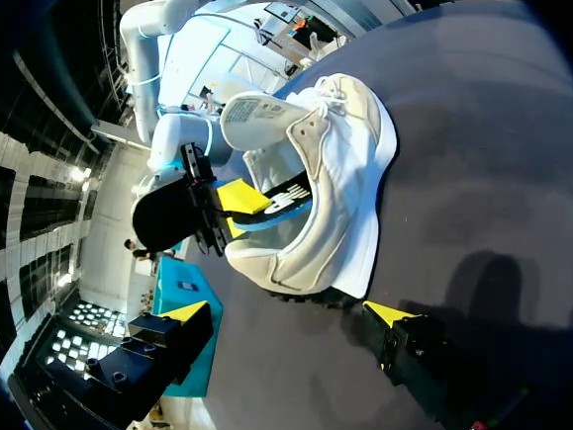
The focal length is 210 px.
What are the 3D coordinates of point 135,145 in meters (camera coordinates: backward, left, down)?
(-5.396, 5.053, -2.402)

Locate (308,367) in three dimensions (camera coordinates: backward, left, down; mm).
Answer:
(-190, -25, 171)

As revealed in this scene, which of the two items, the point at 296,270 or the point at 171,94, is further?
the point at 171,94

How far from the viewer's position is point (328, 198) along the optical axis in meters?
0.146

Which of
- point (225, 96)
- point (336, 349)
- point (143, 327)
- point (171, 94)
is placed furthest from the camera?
point (225, 96)

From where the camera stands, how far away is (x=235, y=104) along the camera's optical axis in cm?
14.4

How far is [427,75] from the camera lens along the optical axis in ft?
0.568

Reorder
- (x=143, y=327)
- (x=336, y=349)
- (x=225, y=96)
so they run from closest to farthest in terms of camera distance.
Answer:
(x=143, y=327) < (x=336, y=349) < (x=225, y=96)

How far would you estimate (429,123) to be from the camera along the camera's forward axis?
165mm

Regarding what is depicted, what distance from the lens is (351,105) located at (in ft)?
0.614

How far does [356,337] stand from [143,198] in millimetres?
253

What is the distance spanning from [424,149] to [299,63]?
10.270 ft

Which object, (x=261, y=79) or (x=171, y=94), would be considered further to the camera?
(x=261, y=79)

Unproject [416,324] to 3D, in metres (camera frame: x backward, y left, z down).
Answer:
(-0.068, -0.056, 0.046)

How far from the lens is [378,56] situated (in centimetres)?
25.6

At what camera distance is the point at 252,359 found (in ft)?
0.893

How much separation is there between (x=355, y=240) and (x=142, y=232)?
214 mm

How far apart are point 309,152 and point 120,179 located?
7.627 meters

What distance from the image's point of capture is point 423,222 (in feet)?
0.498

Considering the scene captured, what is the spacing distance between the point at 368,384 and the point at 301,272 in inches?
4.97

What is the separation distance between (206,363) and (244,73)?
3701mm

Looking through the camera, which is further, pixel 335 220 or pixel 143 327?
pixel 335 220

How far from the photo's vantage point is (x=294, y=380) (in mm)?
196
